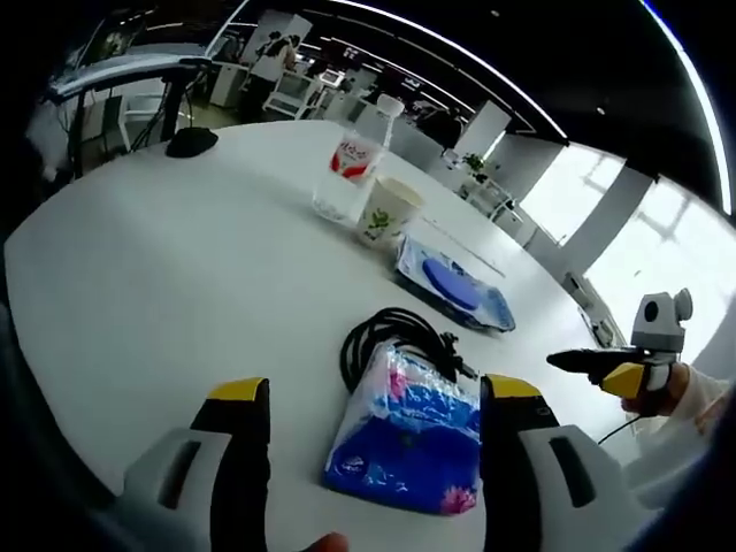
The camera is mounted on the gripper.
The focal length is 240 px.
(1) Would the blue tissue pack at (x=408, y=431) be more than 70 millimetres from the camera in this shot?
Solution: Yep
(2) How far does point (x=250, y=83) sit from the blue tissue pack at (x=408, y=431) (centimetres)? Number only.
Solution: 380.6
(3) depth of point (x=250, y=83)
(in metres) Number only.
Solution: 2.206
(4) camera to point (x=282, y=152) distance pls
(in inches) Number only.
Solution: 16.0
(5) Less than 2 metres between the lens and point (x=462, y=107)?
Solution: Nope
